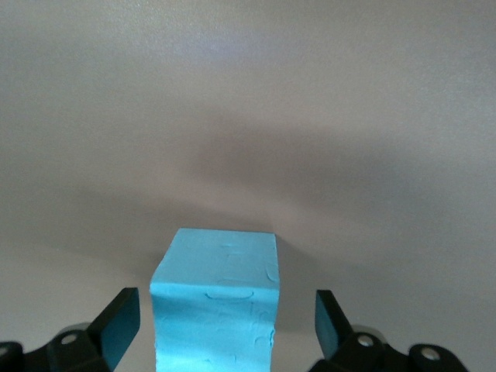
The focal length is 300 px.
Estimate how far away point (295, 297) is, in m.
0.20
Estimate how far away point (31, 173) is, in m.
0.18
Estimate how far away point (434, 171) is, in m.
0.17
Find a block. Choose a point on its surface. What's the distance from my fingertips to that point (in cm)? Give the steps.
Where the fingertips would meet: at (230, 296), depth ≈ 16.4 cm
Block: at (214, 286), depth ≈ 13.7 cm
Ahead = object depth − fingertip depth = 13.7 − 16.4 = -2.7 cm
Right of the fingertips ≈ -0.6 cm
Down from the fingertips ≈ -1.4 cm
Distance = √(ahead² + right² + down²) = √((-2.7)² + (-0.6)² + (-1.4)²) = 3.1 cm
